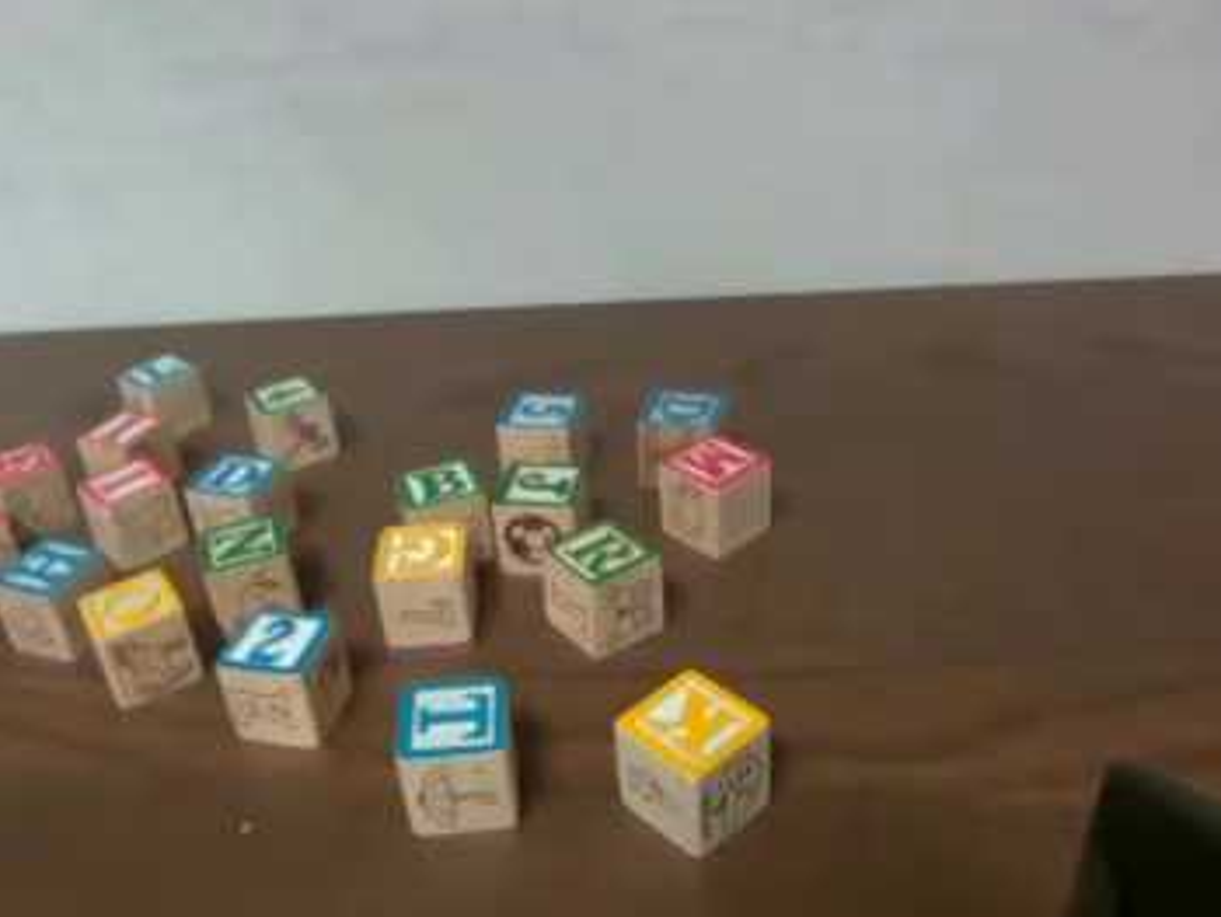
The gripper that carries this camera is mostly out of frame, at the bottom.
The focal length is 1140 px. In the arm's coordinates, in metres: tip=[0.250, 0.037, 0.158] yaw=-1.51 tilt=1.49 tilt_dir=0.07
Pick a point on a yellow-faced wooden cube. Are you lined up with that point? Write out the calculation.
Yellow-faced wooden cube: pixel (134, 611)
Where the gripper would land if lowered vertically: below the image
Error right in the image ≈ -0.136 m
Error up in the image ≈ 0.237 m
Image right, in the arm's axes = (cos(yaw), sin(yaw)) = (cos(-1.51), sin(-1.51)) = (0.061, -0.998)
Image up, in the arm's axes = (-sin(yaw), cos(yaw)) = (0.998, 0.061)
Move = error right × image right + error up × image up = -0.136 × (0.061, -0.998) + 0.237 × (0.998, 0.061) = (0.228, 0.150) m
Target = tip + move = (0.250, 0.037) + (0.228, 0.150) = (0.478, 0.187) m
Distance to move = √(0.228² + 0.150²) = 0.273 m
Lined up (within 0.02 m)? 0.273 ≥ 0.02, so no
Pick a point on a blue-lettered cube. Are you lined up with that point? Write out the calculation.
Blue-lettered cube: pixel (280, 664)
Where the gripper would land if lowered vertically: below the image
Error right in the image ≈ -0.081 m
Error up in the image ≈ 0.202 m
Image right, in the arm's axes = (cos(yaw), sin(yaw)) = (cos(-1.51), sin(-1.51)) = (0.061, -0.998)
Image up, in the arm's axes = (-sin(yaw), cos(yaw)) = (0.998, 0.061)
Move = error right × image right + error up × image up = -0.081 × (0.061, -0.998) + 0.202 × (0.998, 0.061) = (0.197, 0.093) m
Target = tip + move = (0.250, 0.037) + (0.197, 0.093) = (0.447, 0.130) m
Distance to move = √(0.197² + 0.093²) = 0.218 m
Lined up (within 0.02 m)? 0.218 ≥ 0.02, so no
